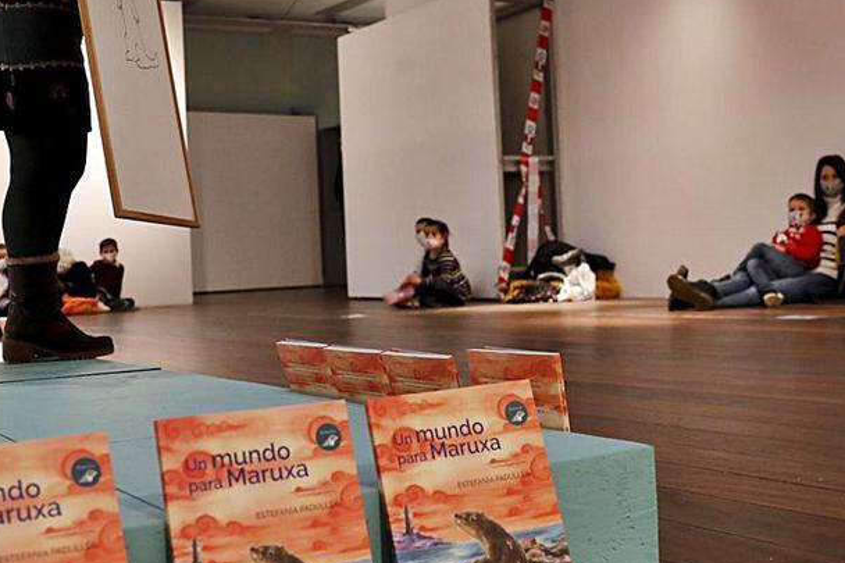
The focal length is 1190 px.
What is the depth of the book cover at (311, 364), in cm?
170.9
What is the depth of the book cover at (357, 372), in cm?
153.1
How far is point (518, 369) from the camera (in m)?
1.29
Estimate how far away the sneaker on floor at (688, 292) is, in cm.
608.6
